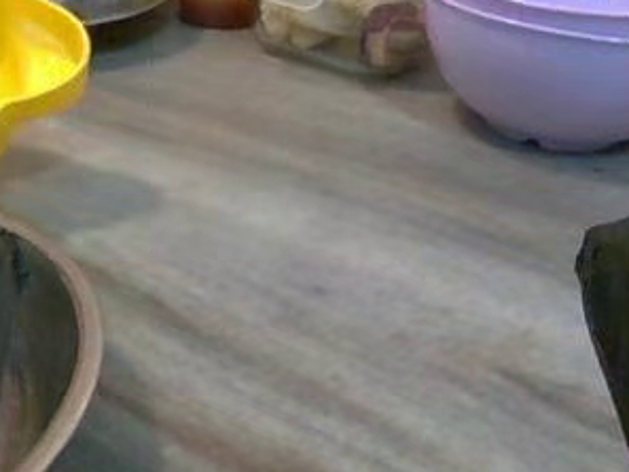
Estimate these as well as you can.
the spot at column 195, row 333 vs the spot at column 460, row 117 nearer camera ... spot at column 195, row 333
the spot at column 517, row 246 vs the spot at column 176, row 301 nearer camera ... spot at column 176, row 301
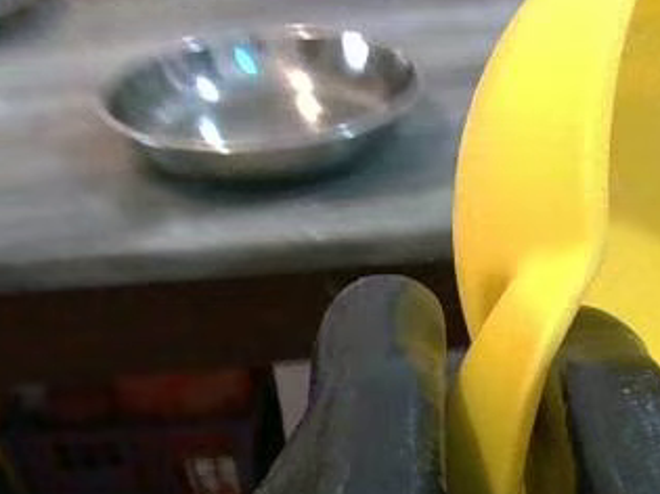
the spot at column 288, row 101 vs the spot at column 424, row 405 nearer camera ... spot at column 424, row 405
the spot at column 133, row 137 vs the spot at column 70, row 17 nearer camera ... spot at column 133, row 137
